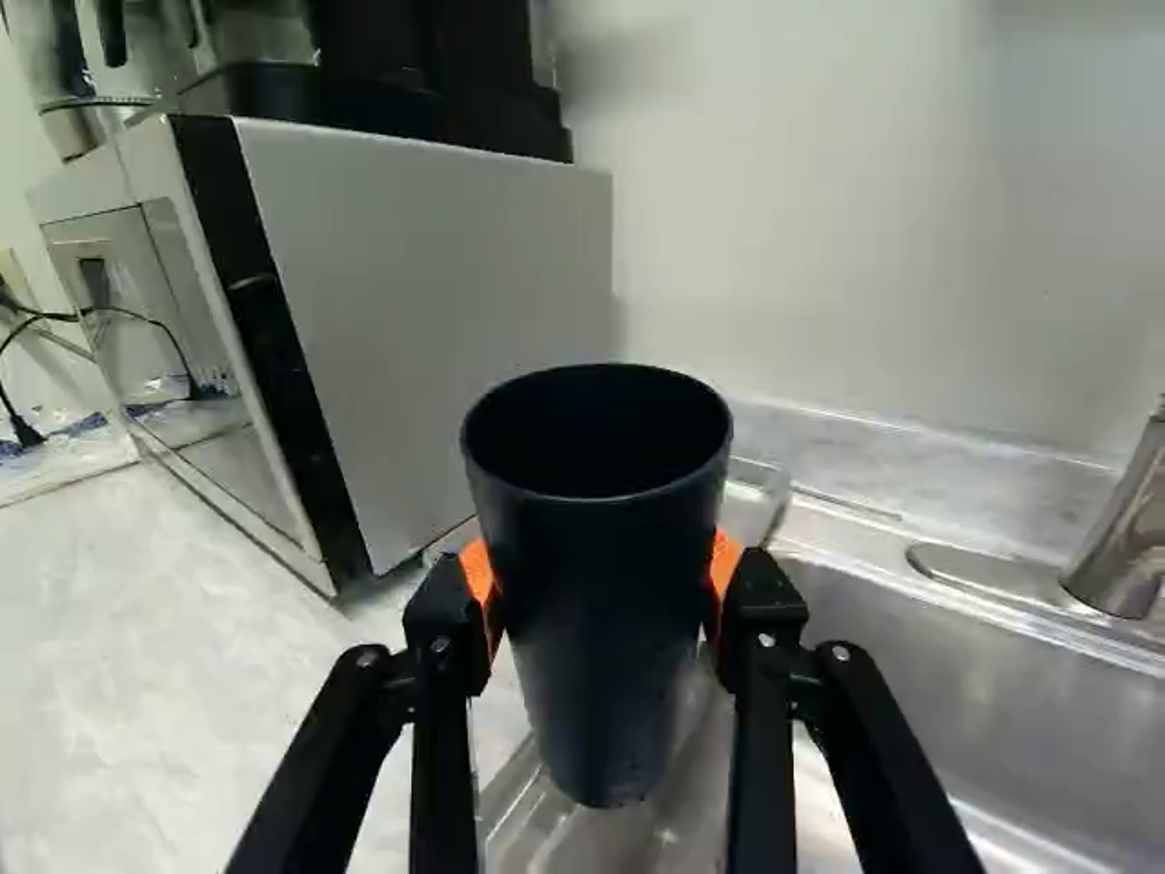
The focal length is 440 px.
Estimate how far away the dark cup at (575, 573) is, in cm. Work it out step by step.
Actual span: about 15.7 cm
Edges: (546, 766), (607, 364)
Span in pixels = sqrt((607 - 546)^2 + (766 - 364)^2) = 407 px
Depth = focal length * actual span / span in pixels = 440 * 15.7 / 407 = 17.0 cm
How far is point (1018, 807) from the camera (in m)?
0.347
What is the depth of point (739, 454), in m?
0.535
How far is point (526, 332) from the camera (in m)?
0.403
